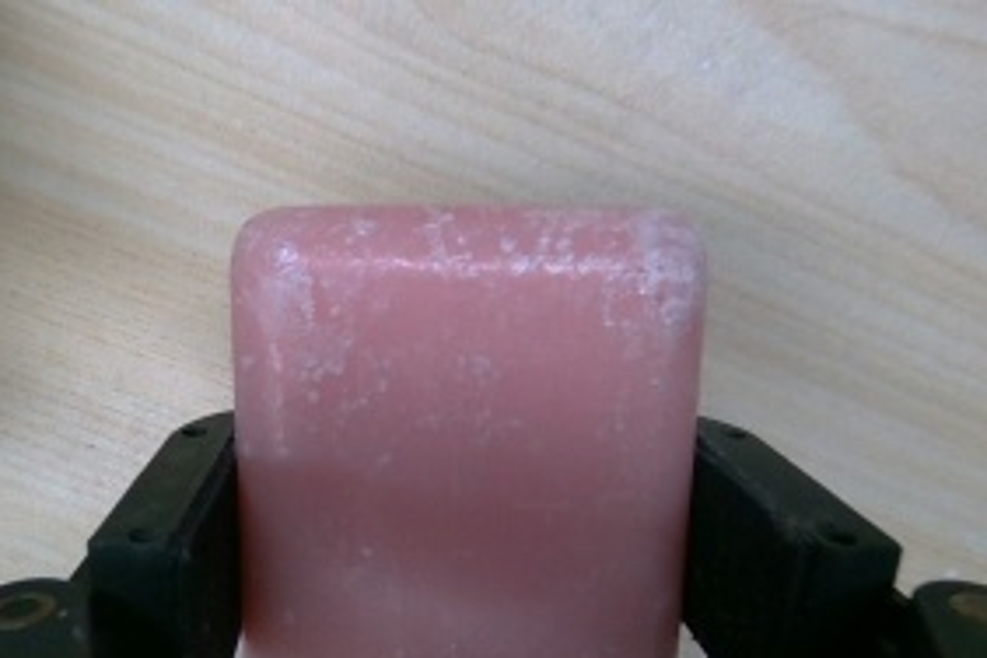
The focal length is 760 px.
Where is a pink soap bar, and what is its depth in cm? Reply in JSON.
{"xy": [467, 341], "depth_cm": 7.6}
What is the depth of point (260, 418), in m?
0.080
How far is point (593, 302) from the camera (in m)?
0.075
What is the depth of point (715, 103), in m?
0.124
